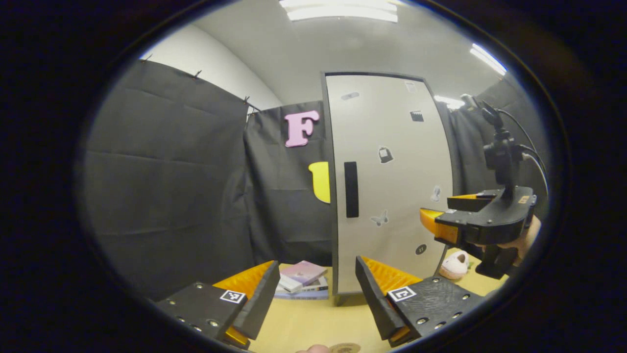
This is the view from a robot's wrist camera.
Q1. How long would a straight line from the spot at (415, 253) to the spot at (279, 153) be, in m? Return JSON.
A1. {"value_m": 1.118}

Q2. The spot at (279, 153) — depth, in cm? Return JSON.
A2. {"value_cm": 118.4}

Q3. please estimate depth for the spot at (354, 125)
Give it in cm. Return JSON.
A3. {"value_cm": 39.4}

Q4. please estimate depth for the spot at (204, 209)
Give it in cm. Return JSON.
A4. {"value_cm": 75.9}

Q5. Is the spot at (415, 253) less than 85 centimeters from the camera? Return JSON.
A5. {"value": true}

